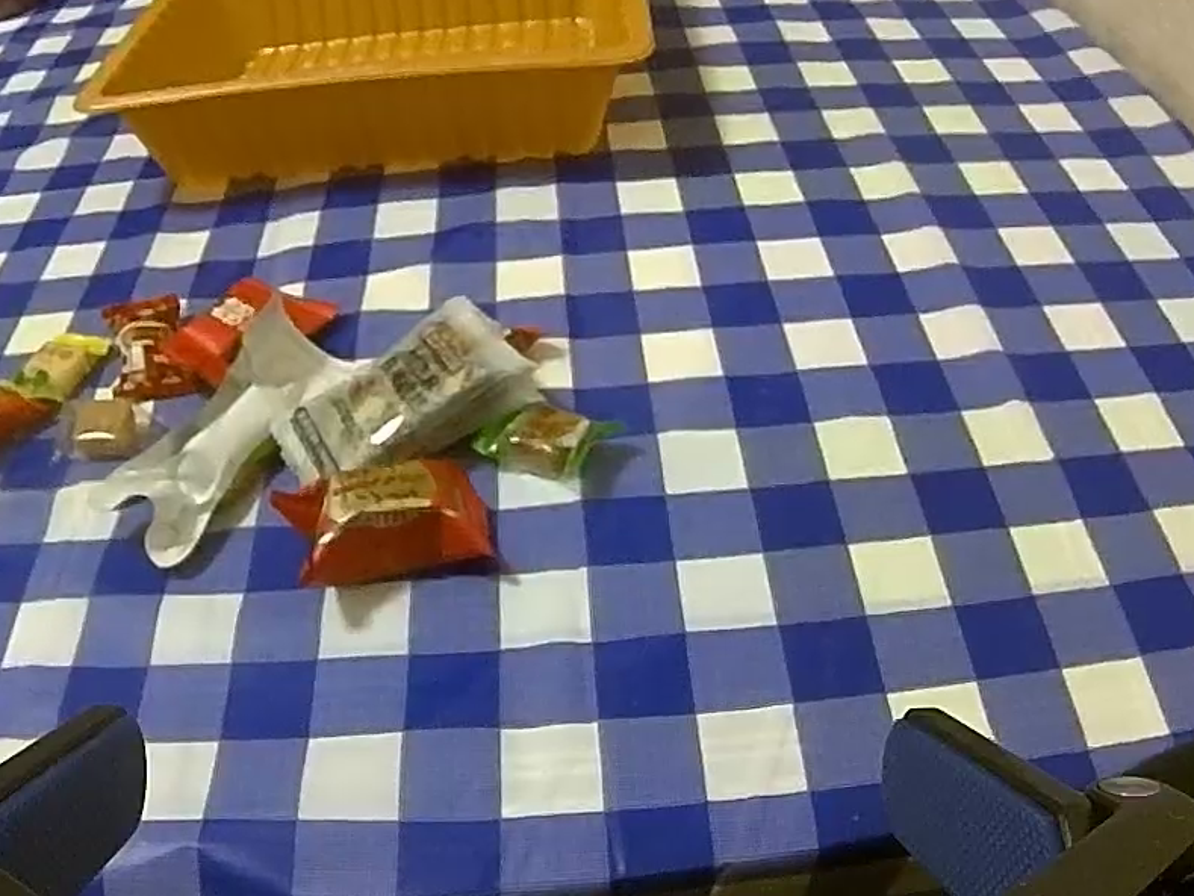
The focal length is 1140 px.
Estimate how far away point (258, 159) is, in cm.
53.3
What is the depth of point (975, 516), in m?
0.345
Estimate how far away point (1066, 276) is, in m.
0.429
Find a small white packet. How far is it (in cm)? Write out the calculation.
Position in the image: (454, 371)
Opposite edges: (287, 462), (508, 342)
Size in pixels = sqrt((508 - 287)**2 + (462 - 342)**2) = 251 px
Actual size ~ 8.5 cm
Depth = focal length * actual size / size in pixels = 1140 * 8.5 / 251 = 38.6 cm
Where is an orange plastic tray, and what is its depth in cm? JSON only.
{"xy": [370, 8], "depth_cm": 64.0}
